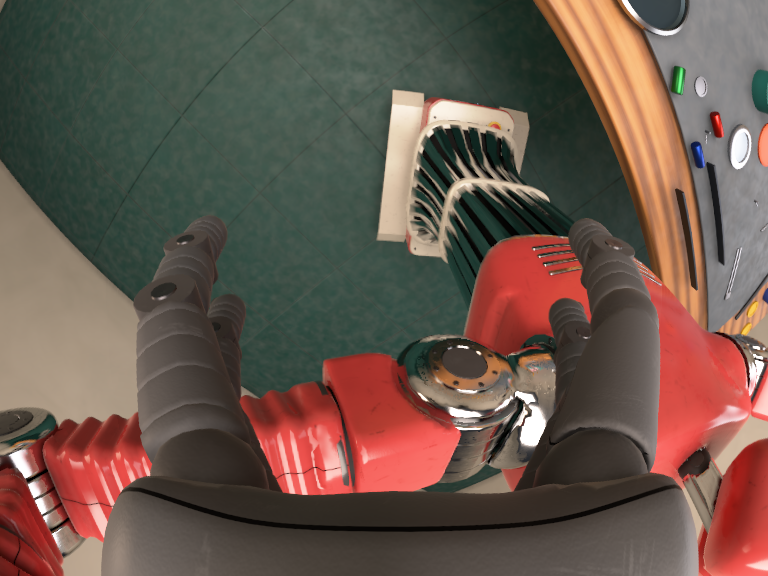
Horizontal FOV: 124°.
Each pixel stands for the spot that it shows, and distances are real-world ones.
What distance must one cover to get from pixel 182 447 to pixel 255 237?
1.451 meters

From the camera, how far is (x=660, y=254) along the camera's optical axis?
65.6 cm

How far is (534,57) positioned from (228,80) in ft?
3.681

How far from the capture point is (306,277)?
1.499 m

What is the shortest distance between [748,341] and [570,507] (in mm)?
579

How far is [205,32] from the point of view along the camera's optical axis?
922 millimetres

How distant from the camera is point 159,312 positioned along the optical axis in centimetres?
6.8

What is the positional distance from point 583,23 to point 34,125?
6.863 feet

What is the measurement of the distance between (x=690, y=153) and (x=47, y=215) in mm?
2478

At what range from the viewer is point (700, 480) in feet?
0.639

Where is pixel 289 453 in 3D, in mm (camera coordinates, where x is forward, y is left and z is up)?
(196, 58, -102)

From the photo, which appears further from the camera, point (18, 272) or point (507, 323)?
point (18, 272)

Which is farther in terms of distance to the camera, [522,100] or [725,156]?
[522,100]

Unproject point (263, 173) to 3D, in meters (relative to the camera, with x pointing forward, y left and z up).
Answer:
(1.242, 0.457, 0.435)

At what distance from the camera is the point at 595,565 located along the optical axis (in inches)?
0.89

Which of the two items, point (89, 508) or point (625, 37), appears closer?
point (89, 508)

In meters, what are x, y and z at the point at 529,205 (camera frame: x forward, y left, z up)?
(0.628, -0.280, 0.159)

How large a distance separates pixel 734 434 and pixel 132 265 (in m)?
2.005

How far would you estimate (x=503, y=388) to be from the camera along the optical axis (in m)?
0.239

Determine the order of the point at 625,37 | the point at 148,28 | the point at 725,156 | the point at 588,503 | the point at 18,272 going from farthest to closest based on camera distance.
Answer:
1. the point at 18,272
2. the point at 148,28
3. the point at 725,156
4. the point at 625,37
5. the point at 588,503

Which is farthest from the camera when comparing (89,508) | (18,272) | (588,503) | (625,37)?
(18,272)

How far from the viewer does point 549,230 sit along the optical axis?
538mm

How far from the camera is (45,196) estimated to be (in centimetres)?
115.2
